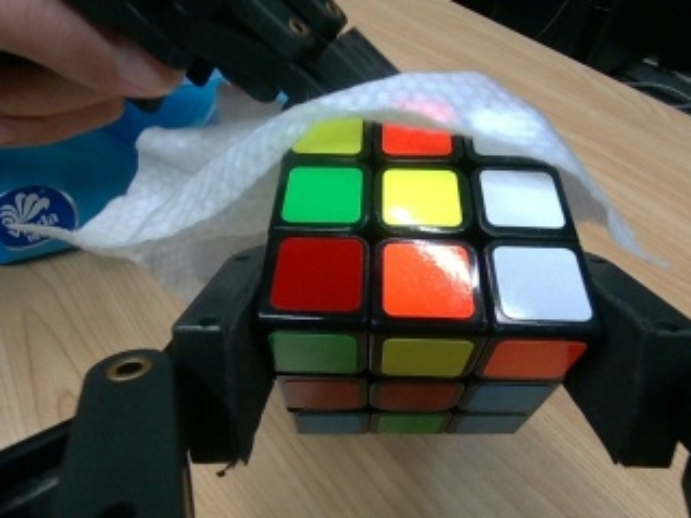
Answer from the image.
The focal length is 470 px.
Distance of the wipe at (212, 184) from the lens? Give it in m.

0.102 m

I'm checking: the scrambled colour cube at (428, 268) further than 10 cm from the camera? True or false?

false

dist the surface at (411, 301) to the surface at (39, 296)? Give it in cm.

21.5 cm

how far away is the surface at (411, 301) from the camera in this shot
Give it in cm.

6.6 cm

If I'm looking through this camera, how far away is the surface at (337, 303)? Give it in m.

0.066 m

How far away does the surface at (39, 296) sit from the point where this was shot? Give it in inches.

8.7 in

